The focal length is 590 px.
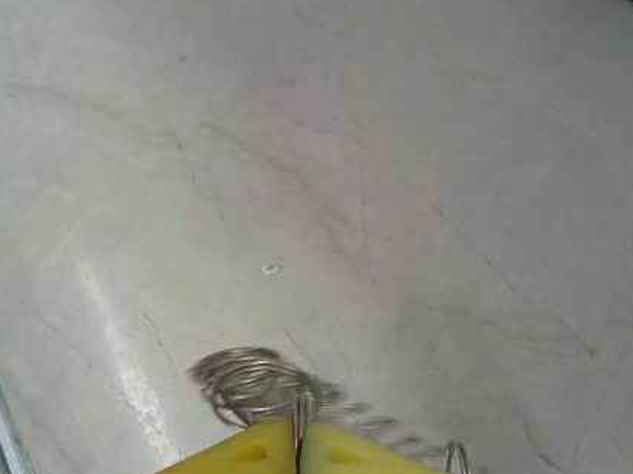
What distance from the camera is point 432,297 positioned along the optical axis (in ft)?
0.968

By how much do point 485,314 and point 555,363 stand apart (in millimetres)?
39

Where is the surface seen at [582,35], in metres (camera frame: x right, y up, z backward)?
(0.139, 0.106, -0.313)

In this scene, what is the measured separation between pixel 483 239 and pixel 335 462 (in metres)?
0.236

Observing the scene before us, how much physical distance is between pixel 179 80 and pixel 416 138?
14.1cm

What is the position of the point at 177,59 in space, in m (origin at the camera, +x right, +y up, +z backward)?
(-0.082, 0.105, -0.343)

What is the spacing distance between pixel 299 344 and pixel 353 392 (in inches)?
1.40

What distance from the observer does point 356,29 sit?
331mm

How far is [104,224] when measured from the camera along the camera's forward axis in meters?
0.327

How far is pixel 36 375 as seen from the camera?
314mm

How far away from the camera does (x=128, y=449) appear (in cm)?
29.9

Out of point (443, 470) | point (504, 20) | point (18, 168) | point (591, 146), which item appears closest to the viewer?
point (443, 470)

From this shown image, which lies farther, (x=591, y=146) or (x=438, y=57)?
(x=438, y=57)

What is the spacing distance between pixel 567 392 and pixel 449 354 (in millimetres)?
56

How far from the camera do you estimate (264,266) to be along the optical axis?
310 mm

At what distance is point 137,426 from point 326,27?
24.1cm

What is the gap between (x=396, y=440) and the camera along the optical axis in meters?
0.284

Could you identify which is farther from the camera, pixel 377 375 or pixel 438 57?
pixel 438 57

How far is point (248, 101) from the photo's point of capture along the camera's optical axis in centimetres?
33.1

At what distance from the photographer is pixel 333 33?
333 millimetres

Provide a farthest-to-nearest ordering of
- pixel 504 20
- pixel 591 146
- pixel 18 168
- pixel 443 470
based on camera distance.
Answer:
pixel 18 168, pixel 504 20, pixel 591 146, pixel 443 470

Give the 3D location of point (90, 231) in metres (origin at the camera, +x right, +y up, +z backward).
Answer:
(-0.128, 0.003, -0.327)

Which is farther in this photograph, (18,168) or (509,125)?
(18,168)
